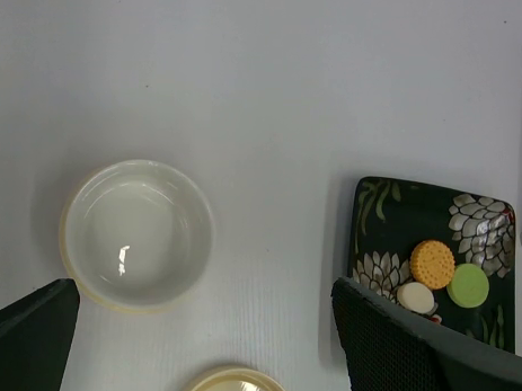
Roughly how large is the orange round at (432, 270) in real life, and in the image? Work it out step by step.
Actual span ≈ 4.7 cm
Opposite edges: (432, 240), (432, 289)
Span in pixels = 289 − 240 = 49 px
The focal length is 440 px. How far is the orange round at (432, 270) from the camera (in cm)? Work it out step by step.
Depth = focal length × actual span / span in pixels = 440 × 4.7 / 49 = 42.2 cm
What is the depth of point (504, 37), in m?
0.510
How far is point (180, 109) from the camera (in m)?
0.391
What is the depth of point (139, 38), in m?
0.387
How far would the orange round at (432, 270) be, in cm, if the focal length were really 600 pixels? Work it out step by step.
Depth = focal length × actual span / span in pixels = 600 × 4.7 / 49 = 57.6 cm
